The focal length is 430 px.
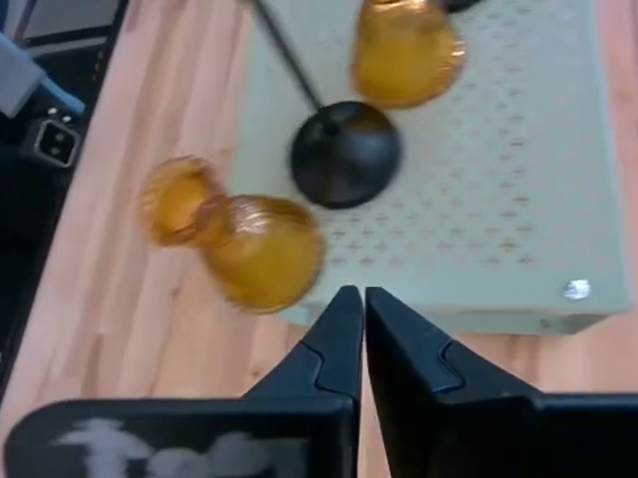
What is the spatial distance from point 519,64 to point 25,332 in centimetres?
53.5

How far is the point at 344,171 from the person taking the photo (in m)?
0.237

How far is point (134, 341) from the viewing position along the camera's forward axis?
43.0cm

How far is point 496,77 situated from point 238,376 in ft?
1.019

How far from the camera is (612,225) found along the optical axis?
20.2cm

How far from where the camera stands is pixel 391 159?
9.49 inches

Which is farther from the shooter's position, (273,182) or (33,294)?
(33,294)

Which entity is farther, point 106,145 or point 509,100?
point 106,145

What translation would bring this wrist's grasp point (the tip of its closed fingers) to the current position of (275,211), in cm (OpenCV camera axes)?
(-3.5, -3.2, 10.8)

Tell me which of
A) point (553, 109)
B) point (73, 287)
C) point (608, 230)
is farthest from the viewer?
point (73, 287)

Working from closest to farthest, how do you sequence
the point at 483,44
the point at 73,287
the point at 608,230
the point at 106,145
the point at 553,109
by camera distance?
1. the point at 608,230
2. the point at 553,109
3. the point at 483,44
4. the point at 73,287
5. the point at 106,145

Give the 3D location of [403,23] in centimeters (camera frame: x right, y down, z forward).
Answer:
(4.4, -11.3, 22.4)

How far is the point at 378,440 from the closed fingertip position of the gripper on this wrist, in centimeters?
26.8

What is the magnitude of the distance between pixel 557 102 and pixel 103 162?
1.587 ft

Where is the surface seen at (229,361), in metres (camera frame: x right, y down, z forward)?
(-0.081, 0.111, 0.393)

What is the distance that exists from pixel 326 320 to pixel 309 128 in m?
0.194

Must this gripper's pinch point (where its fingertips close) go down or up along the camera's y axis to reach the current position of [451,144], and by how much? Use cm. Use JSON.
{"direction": "up", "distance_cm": 7.2}

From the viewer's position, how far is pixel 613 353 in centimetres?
30.2

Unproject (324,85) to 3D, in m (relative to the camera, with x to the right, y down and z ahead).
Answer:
(0.004, -0.100, 0.281)

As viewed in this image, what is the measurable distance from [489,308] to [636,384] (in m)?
0.172

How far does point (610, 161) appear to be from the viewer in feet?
0.692

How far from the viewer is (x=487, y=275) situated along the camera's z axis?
0.216 m

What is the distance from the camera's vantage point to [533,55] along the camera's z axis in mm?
242

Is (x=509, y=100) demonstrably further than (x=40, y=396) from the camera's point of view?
No

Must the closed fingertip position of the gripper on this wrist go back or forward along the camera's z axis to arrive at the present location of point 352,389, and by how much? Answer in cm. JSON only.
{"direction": "back", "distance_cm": 4.8}

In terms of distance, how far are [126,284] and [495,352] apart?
1.183 ft

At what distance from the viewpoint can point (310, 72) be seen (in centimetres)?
28.8
